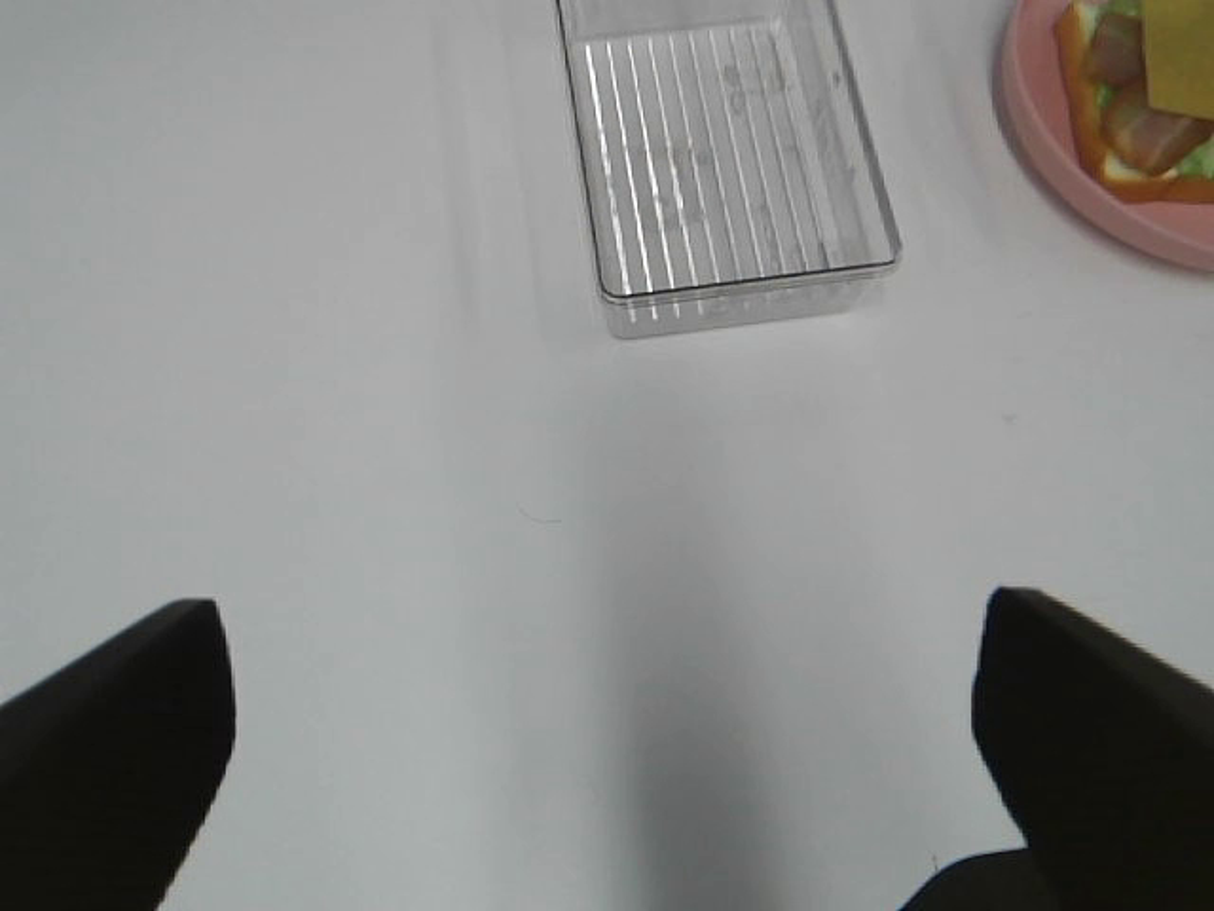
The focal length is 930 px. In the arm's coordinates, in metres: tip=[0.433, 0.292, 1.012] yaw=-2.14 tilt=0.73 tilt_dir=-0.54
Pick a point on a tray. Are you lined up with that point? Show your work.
Tray: pixel (729, 160)
Where the gripper would land if it went straight down: (600, 735)
Gap right in the picture: about 0.062 m
Gap up in the picture: about 0.278 m
Picture right, in the arm's axes = (cos(yaw), sin(yaw)) = (cos(-2.14), sin(-2.14)) = (-0.539, -0.842)
Picture up, in the arm's axes = (-sin(yaw), cos(yaw)) = (0.842, -0.539)
Move = gap right * picture right + gap up * picture up = 0.062 * (-0.539, -0.842) + 0.278 * (0.842, -0.539) = (0.201, -0.202) m
Target = tip + move = (0.433, 0.292) + (0.201, -0.202) = (0.634, 0.090) m
Length of the move = sqrt(0.201^2 + (-0.202)^2) = 0.285 m
Lined up (within 0.02 m)? 0.285 >= 0.02, so no
